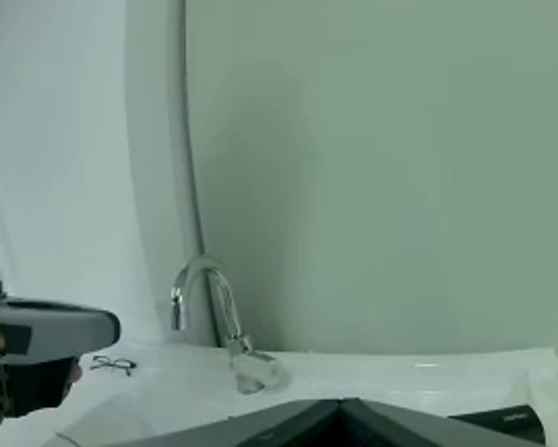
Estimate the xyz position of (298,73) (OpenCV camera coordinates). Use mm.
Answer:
(33, -315, 631)

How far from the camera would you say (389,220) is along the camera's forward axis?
0.577 m

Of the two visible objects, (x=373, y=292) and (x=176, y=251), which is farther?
(x=176, y=251)

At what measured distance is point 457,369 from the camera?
411 millimetres

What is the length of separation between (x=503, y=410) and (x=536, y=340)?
1.057 feet

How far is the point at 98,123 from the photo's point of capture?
0.697 m

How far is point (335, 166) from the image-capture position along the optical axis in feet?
2.021

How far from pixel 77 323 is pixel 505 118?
0.652m

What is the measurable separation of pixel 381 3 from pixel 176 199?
62.7cm

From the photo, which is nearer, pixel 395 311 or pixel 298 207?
pixel 395 311

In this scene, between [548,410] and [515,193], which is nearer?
[548,410]

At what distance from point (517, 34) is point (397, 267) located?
0.514m

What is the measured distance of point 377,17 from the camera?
1.784 ft

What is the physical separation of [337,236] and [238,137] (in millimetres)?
318

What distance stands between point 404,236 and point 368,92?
0.959 feet

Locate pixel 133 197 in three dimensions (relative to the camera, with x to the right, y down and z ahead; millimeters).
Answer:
(-315, -57, 671)

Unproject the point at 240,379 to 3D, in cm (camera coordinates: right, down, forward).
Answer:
(-7.5, 27.3, 52.0)

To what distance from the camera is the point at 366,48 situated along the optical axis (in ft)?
1.841

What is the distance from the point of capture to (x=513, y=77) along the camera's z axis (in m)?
0.441

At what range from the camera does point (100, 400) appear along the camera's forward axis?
0.613m

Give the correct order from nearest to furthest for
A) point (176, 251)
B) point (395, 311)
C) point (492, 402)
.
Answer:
point (492, 402) → point (395, 311) → point (176, 251)

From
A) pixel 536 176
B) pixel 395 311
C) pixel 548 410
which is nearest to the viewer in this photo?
pixel 548 410

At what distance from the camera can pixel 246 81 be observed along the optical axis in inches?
27.14
